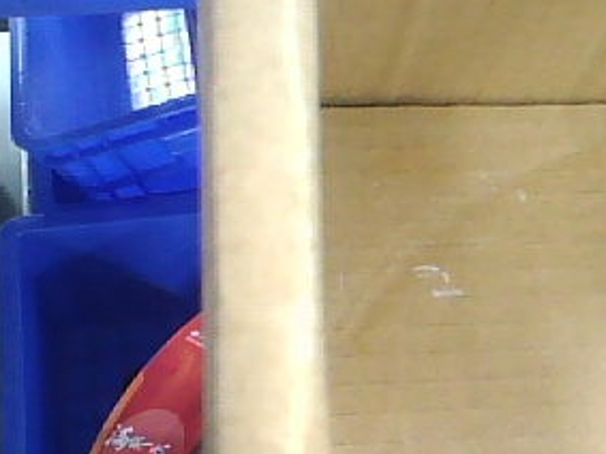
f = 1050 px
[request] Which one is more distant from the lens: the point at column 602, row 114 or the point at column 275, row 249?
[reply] The point at column 602, row 114
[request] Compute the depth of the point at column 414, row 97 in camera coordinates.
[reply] 326 millimeters
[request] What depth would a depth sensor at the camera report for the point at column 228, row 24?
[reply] 103 millimeters
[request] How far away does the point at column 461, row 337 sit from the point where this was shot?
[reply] 307 millimeters
